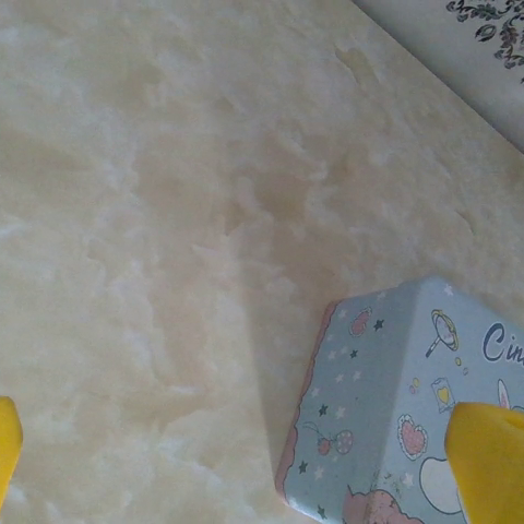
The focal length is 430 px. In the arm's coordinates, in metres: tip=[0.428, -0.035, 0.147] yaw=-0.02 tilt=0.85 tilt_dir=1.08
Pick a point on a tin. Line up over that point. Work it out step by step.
Tin: at (401, 360)
Spot straight below the gripper: (107, 402)
Gap right in the image: about 0.114 m
Gap up in the image: about 0.018 m
Image right, in the arm's axes = (cos(yaw), sin(yaw)) = (cos(-0.02), sin(-0.02)) = (1.000, -0.020)
Image up, in the arm's axes = (-sin(yaw), cos(yaw)) = (0.020, 1.000)
Move = gap right * image right + gap up * image up = 0.114 * (1.000, -0.020) + 0.018 * (0.020, 1.000) = (0.114, 0.016) m
Target = tip + move = (0.428, -0.035) + (0.114, 0.016) = (0.542, -0.019) m
Distance to move = sqrt(0.114^2 + 0.016^2) = 0.115 m
Lined up before moving (within 0.02 m)? 0.115 >= 0.02, so no
